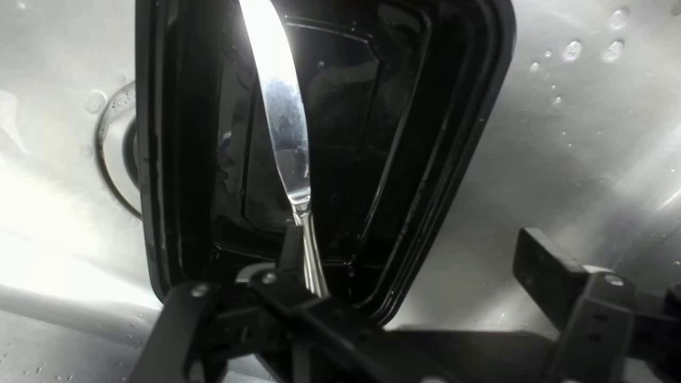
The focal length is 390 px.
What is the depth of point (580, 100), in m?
0.229
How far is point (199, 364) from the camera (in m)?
0.082
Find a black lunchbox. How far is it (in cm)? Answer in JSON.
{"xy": [450, 131], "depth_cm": 18.8}
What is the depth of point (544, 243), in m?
0.143
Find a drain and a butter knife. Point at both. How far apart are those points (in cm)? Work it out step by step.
Drain: at (117, 148), depth ≈ 22.9 cm
Butter knife: at (287, 122), depth ≈ 20.1 cm
Difference across the image ≈ 10.4 cm
Depth difference = 22.9 − 20.1 = 2.8 cm
Total distance = √(difference across the image² + depth difference²) = √(10.4² + 2.8²) = 10.8 cm
